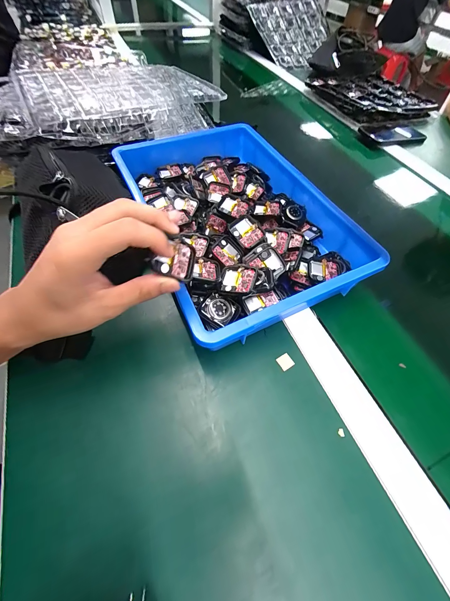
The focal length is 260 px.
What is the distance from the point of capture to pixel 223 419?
27.1cm

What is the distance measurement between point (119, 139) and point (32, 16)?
1.110 metres

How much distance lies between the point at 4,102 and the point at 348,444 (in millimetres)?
644

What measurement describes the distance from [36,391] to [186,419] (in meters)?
0.155

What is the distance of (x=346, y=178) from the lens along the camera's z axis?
167.2cm

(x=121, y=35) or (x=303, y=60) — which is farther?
(x=121, y=35)

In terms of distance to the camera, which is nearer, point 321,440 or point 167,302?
point 321,440

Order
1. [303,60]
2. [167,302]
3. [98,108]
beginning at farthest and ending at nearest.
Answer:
[303,60] > [98,108] > [167,302]

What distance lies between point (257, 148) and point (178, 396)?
0.441m

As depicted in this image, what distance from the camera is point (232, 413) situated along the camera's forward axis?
0.274 m

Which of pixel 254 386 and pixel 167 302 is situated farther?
pixel 167 302

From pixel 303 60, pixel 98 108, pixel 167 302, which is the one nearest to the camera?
pixel 167 302

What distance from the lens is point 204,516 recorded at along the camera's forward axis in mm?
235

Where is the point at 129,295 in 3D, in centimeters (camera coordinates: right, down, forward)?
(-7.8, -0.5, 22.3)

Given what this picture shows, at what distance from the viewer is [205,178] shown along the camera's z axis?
0.413 meters

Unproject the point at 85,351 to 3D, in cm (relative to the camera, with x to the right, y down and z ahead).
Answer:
(-15.7, 5.6, 31.3)

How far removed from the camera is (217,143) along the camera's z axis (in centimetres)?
47.2

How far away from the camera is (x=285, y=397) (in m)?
0.278

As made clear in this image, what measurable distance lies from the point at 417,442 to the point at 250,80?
121.9cm

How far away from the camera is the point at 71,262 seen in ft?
0.620

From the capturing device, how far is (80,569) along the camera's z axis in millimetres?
221

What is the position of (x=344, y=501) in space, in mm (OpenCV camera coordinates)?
(102, 169, 234)

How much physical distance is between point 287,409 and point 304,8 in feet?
4.326
